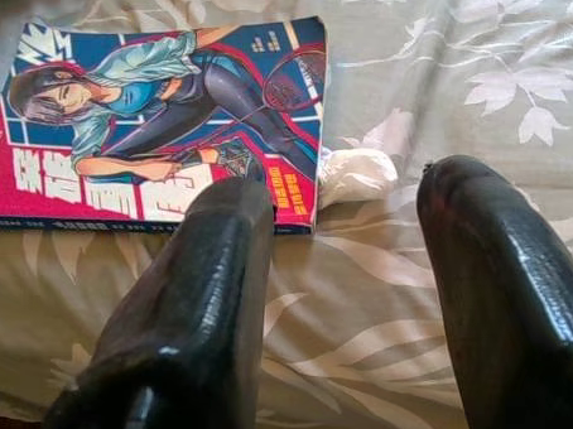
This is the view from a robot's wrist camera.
**If you measured the white tissue with a tape, what would you get along its longest side?**
1.7 inches

**Along the viewing direction, how far away is the white tissue?**
11.1 inches

**How wide is the white tissue, for grasping purposes?**
1.1 inches

**Tell me how far into the scene the comic book sits, measured from the camera.**
12.3 inches

